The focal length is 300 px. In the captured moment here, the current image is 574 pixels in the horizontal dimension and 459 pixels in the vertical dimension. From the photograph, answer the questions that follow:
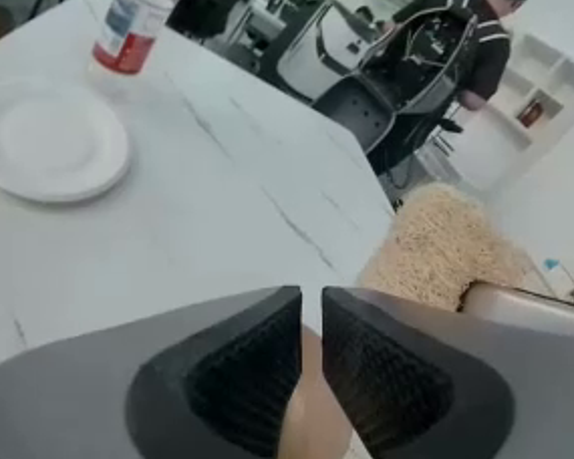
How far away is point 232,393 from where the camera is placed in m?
0.078

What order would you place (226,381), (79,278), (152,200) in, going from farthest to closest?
(152,200) → (79,278) → (226,381)

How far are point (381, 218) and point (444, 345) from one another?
1.669 ft

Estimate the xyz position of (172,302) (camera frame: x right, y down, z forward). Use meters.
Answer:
(-0.089, 0.060, 0.242)

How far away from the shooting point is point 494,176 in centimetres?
194.3

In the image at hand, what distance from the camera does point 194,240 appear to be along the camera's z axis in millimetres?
288

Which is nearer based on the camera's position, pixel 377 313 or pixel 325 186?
pixel 377 313

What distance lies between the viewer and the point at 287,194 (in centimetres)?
42.5

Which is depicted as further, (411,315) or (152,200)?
(152,200)

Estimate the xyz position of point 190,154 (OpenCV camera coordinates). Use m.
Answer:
(-0.117, -0.086, 0.349)

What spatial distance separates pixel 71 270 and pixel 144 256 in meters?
0.059

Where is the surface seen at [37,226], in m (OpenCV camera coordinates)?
(-0.185, 0.009, 0.198)

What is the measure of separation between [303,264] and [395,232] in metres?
0.212

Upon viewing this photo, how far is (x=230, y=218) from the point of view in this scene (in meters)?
0.334

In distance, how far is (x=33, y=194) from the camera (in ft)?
0.649

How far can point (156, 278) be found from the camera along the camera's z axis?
0.245m

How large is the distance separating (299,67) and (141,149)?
7.854ft

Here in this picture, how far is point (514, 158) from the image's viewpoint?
72.05 inches

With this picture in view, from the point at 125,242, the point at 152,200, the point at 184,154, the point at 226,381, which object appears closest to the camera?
the point at 226,381

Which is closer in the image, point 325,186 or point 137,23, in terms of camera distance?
point 137,23

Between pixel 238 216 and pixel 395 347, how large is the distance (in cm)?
28.4

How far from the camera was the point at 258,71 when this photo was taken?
100.96 inches

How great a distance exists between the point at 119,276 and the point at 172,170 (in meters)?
0.136
